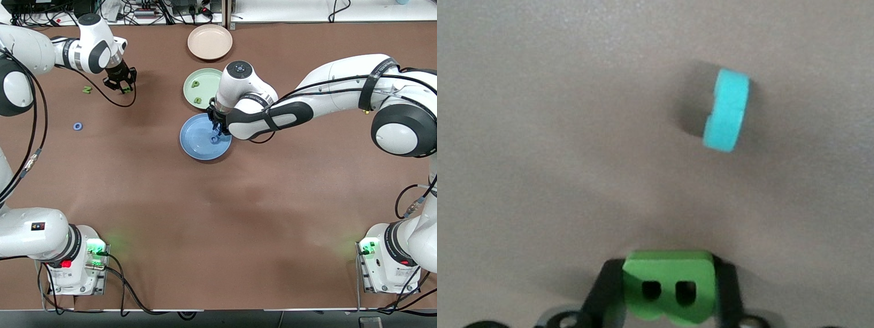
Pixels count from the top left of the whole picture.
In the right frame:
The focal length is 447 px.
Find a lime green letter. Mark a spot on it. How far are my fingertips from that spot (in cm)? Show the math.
Where the fingertips would meet: pixel (669, 301), depth ~ 16.4 cm
Lime green letter: pixel (667, 287), depth ~ 14.4 cm
Forward = object depth - fingertip depth = 14.4 - 16.4 = -2.0 cm
Right of the fingertips ~ 0.1 cm
Down from the fingertips ~ -1.2 cm
Total distance = sqrt(forward**2 + right**2 + down**2) = sqrt((-2.0)**2 + 0.1**2 + (-1.2)**2) = 2.3 cm
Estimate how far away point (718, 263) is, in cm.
15.3
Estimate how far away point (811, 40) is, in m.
0.143
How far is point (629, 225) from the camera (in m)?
0.153
